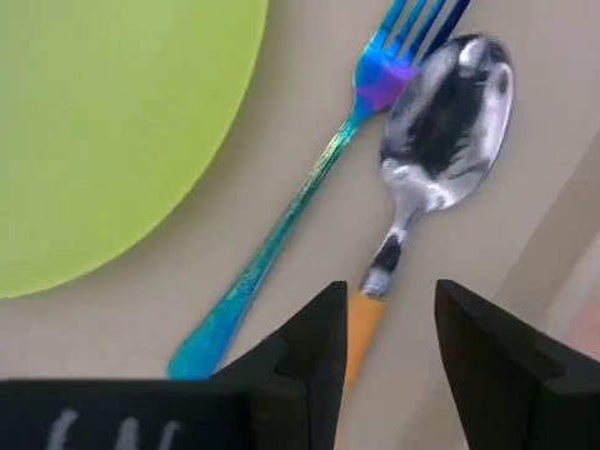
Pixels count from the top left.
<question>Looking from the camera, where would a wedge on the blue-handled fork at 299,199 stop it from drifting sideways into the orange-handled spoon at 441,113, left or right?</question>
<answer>Right.</answer>
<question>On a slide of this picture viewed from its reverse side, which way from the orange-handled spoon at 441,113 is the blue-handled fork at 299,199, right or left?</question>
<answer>Right.</answer>
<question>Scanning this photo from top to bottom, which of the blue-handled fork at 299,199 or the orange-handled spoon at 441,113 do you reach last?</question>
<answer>The blue-handled fork.</answer>
